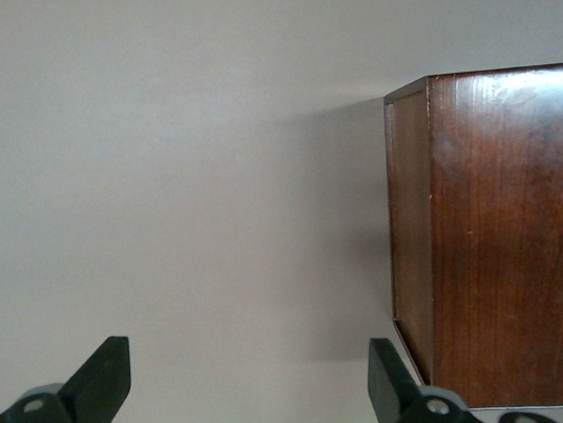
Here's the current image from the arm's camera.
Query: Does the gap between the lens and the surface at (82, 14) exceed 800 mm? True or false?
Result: false
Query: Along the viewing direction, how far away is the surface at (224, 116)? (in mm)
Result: 599 mm.
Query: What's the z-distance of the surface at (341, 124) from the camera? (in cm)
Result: It's about 59.0 cm away.
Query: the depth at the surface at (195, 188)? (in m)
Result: The camera is 0.622 m from the surface at (195, 188).
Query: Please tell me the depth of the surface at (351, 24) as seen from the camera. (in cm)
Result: That's 56.4 cm.
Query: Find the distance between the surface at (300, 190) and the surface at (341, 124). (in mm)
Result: Around 114 mm, point to point.
